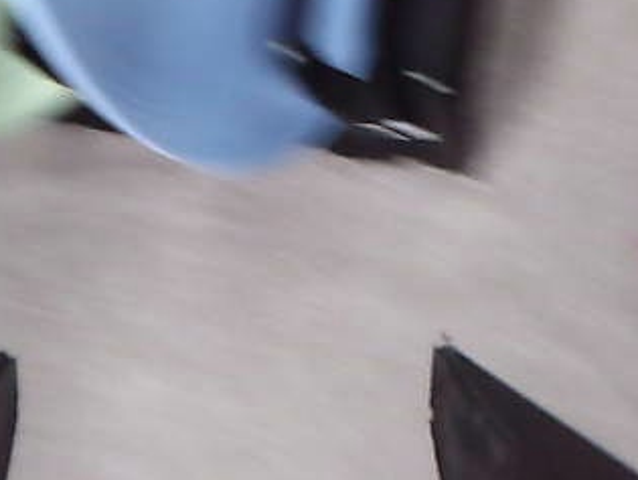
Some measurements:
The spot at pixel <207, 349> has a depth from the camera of 36 centimetres.
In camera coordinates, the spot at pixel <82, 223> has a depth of 39 centimetres.
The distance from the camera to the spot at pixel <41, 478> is 36 centimetres.
